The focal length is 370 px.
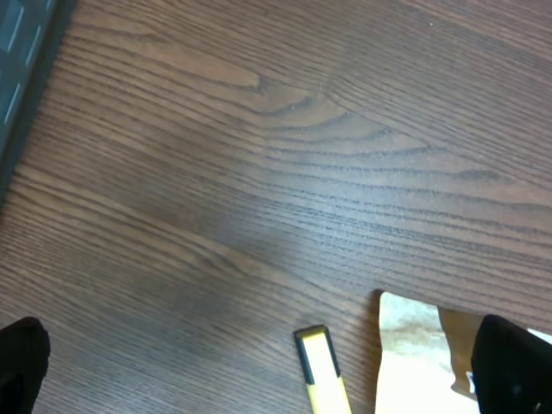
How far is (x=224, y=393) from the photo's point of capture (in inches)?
10.35

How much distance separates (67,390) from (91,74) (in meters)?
0.226

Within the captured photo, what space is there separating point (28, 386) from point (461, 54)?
0.324 metres

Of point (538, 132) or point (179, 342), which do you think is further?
point (538, 132)

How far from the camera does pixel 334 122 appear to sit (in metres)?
0.276

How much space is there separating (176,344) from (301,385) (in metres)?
0.095

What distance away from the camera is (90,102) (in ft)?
0.846

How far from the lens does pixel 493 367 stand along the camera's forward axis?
0.090 meters

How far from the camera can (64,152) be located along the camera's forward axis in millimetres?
255

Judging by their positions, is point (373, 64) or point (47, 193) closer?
point (47, 193)

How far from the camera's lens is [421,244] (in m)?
0.281

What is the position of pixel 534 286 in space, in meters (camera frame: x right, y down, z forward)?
(0.191, 0.060, 0.289)

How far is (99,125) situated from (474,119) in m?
0.275

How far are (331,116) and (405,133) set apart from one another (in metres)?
0.056

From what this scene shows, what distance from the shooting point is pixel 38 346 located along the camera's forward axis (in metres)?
0.086

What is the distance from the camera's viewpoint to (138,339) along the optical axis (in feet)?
0.844

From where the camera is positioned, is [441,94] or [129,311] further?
[441,94]

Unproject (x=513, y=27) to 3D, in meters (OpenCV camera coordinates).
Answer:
(0.179, -0.136, 0.293)

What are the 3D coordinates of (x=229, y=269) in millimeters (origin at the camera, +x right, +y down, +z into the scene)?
(-34, 45, 265)

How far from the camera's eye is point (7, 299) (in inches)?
9.77

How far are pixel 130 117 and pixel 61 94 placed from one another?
0.052 m
